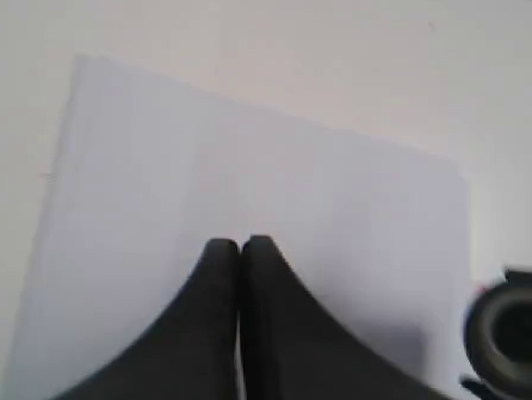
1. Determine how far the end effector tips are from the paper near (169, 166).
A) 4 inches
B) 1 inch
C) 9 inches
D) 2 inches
C
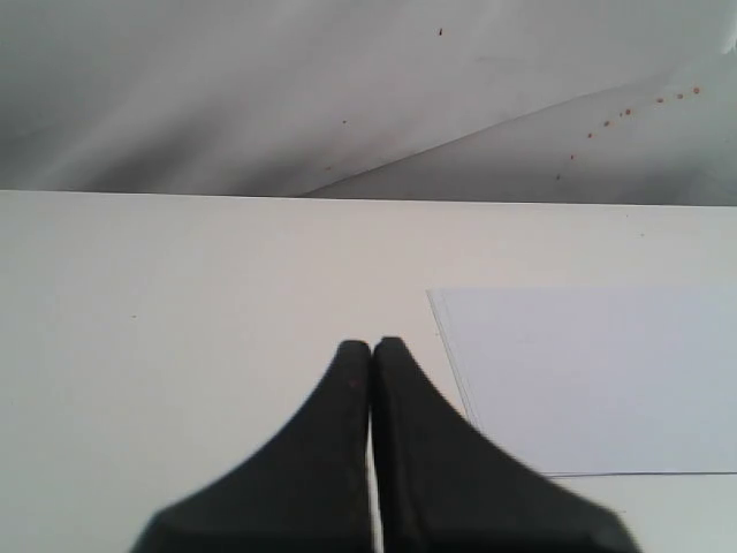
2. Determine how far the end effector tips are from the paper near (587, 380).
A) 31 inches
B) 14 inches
B
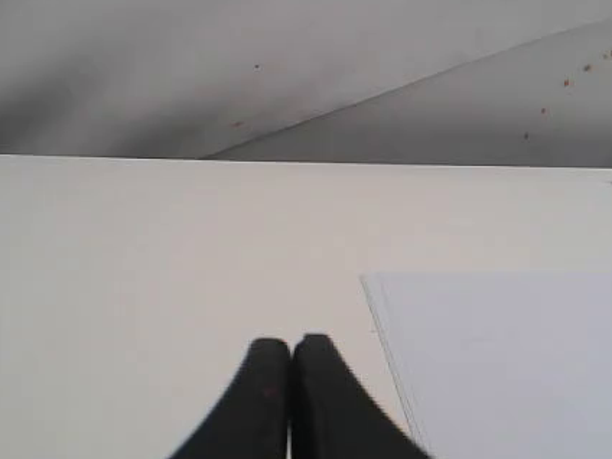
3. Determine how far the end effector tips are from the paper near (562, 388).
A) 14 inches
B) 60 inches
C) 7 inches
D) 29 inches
A
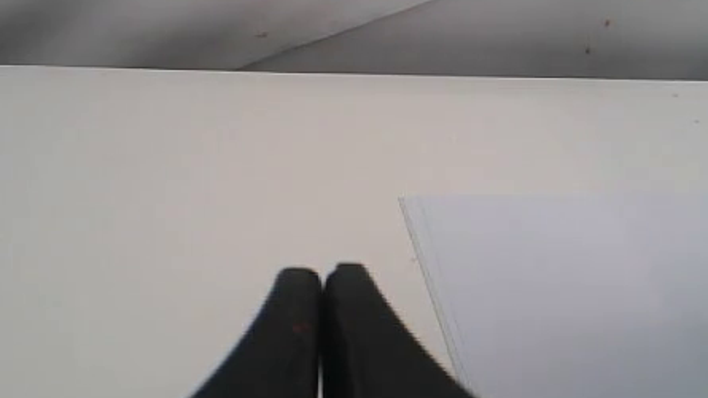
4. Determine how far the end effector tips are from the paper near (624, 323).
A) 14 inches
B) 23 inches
A
